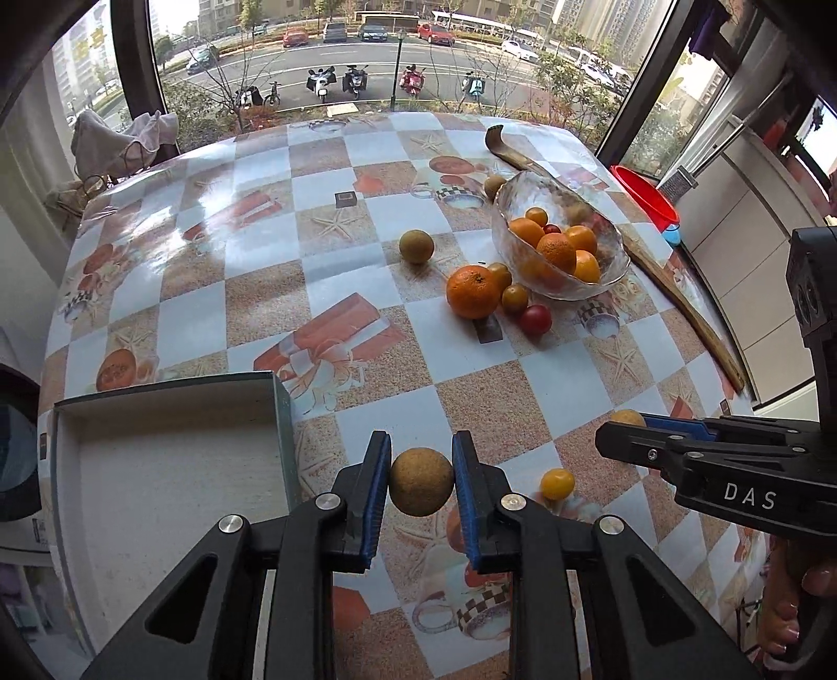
**Does the left half of the photo contain more or less of the open white box near (x=157, y=471) than the right half?
A: more
B: less**
A: more

**In a Cartesian frame with y pointing up over the image, would subtracting the y of the round tan longan near (x=421, y=483) from the y of the red tomato near (x=535, y=319) give a negative or positive number?
A: positive
B: negative**
A: positive

**Would the round tan longan near (x=421, y=483) need a longer hook than the red tomato near (x=535, y=319) to pull it in to the camera?
A: yes
B: no**
B: no

**Say the open white box near (x=157, y=471) is blown leftward. Does it drift toward the middle or the edge of the image?
A: the middle
B: the edge**
B: the edge

